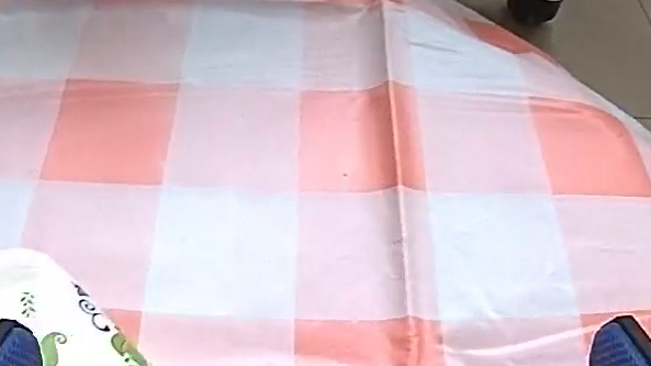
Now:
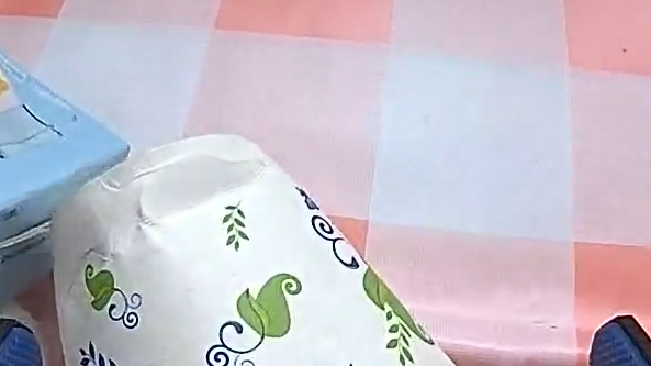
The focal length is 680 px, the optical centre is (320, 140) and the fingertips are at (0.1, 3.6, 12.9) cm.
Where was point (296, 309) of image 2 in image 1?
[63, 355]
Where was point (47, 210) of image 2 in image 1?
out of view
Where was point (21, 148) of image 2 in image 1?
out of view
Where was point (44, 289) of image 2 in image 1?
out of view
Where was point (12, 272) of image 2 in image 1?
out of view
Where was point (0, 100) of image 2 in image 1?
out of view
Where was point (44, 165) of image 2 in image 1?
out of view
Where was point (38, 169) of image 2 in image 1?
out of view
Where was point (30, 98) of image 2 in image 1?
out of view
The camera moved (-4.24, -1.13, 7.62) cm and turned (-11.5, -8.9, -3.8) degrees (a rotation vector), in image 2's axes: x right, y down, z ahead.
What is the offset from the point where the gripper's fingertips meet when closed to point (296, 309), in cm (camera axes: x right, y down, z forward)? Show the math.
Same point in image 1: (63, 355)
Lens distortion: too large to triangulate
Estimated depth ≈ 11.7 cm
Right of the camera = (x - centre x) · depth / focal length = (296 - 320) · 11.7 / 680 = -0.4 cm
Down from the camera = (y - centre y) · depth / focal length = (309 - 140) · 11.7 / 680 = 2.9 cm
From the fingertips = (right, down, depth) - fingertips = (-0.4, 2.9, 11.7) - (0.1, 3.6, 12.9) = (-0.5, -0.7, -1.2) cm
If I closed now, would that point be between the fingertips? yes
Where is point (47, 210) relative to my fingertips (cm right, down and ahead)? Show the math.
Same point in image 1: out of view, so can't triangulate
Estimated depth ≈ 14.1 cm
Right of the camera ≈ -6.0 cm
Down from the camera ≈ 1.5 cm
From the fingertips = (right, down, depth) - fingertips = (-6.0, 1.5, 14.1) - (0.1, 3.6, 12.9) = (-6.1, -2.1, 1.2) cm
If I closed now, would that point be between the fingertips? no
